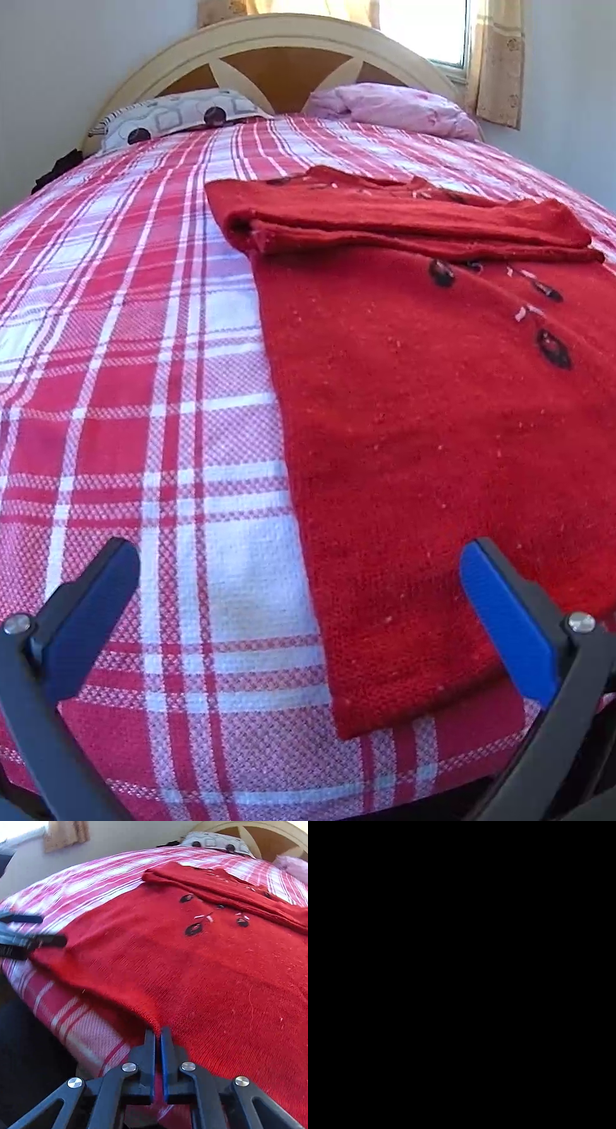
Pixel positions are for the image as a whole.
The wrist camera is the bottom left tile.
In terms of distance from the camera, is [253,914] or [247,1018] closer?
[247,1018]

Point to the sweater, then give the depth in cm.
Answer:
(210, 976), 15.4 cm

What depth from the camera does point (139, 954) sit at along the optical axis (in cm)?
17.6

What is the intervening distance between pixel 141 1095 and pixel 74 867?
2.704 feet

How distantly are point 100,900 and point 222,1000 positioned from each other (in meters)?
0.27

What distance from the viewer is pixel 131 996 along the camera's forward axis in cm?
14.3

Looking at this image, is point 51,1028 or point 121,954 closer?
point 51,1028

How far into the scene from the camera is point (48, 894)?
374 mm

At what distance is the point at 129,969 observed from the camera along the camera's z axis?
165mm

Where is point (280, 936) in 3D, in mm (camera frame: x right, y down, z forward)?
(185, -60, 204)

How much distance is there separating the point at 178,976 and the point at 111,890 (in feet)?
0.90

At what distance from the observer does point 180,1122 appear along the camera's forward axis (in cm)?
8.8

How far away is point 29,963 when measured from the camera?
0.19 metres

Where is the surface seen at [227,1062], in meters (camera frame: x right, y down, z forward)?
(0.051, 0.060, 0.103)

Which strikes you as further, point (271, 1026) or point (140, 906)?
point (140, 906)

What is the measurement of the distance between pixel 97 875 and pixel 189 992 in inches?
18.67

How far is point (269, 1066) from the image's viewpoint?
9.6cm

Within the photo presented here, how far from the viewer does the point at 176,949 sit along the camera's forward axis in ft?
0.58
